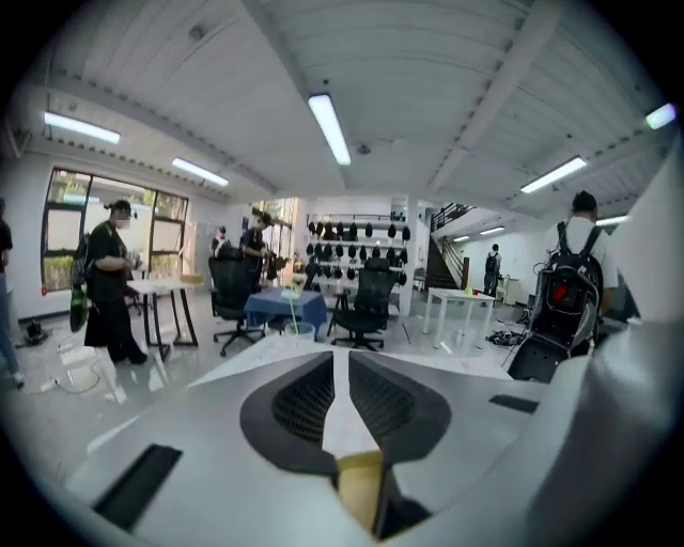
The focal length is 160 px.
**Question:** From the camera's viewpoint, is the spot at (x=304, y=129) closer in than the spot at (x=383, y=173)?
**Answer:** yes

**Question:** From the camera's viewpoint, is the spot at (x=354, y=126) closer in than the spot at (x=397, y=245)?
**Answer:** yes

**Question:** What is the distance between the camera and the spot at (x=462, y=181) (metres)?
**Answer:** roughly 2.63 m

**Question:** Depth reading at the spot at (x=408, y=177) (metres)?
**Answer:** roughly 3.01 m

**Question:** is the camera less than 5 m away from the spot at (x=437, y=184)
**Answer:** yes

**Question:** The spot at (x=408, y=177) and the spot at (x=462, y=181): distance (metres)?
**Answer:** roughly 1.15 m

